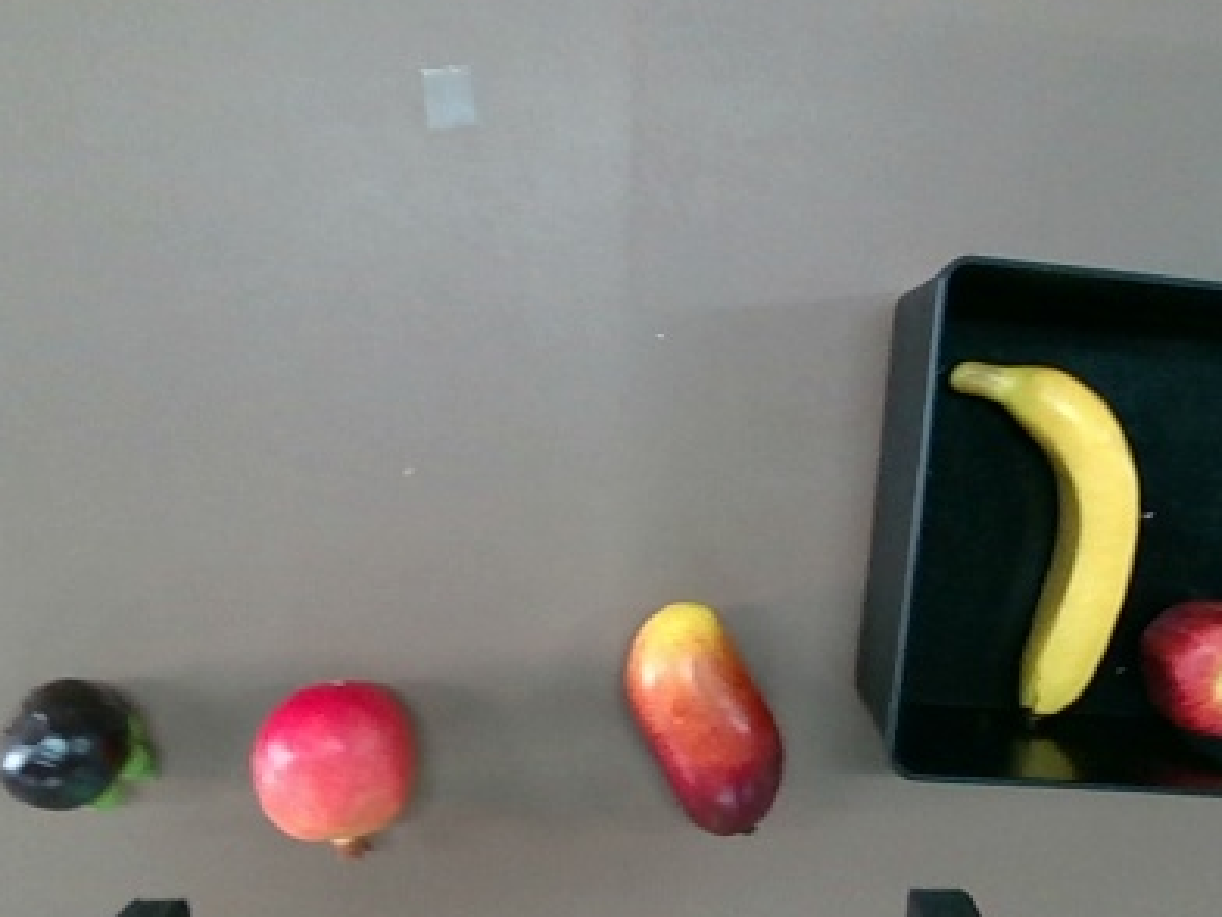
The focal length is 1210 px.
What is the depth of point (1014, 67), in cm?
62.7
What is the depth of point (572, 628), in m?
0.637
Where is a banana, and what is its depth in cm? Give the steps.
Pixel: (1048, 403)
Edges: (1031, 367), (1096, 669)
Span in pixels = √((1096 − 1031)² + (669 − 367)²) = 309 px
Real span ≈ 16.0 cm
Depth = focal length × real span ÷ span in pixels = 1210 × 16.0 ÷ 309 = 62.7 cm
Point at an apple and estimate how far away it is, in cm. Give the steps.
Pixel: (1217, 656)
Edges: (1218, 600), (1218, 734)
Span in pixels = 734 − 600 = 134 px
Real span ≈ 6.7 cm
Depth = focal length × real span ÷ span in pixels = 1210 × 6.7 ÷ 134 = 60.5 cm
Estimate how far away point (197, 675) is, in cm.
62.3
